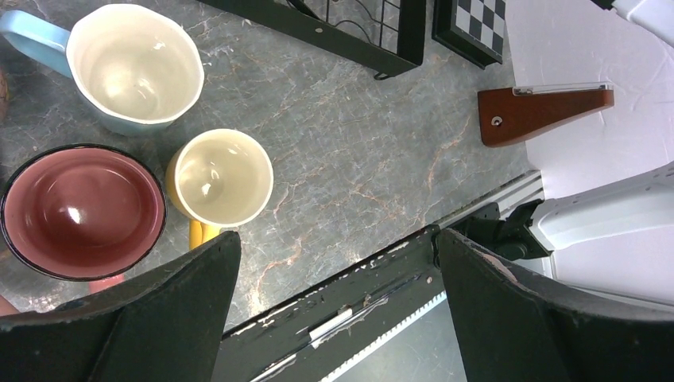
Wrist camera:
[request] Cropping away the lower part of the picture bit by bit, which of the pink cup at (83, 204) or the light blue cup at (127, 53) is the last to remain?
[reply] the light blue cup
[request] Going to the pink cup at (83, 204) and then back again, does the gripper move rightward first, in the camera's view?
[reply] no
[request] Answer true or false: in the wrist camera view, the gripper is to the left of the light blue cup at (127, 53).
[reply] false
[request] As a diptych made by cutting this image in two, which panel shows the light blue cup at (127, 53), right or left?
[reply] left
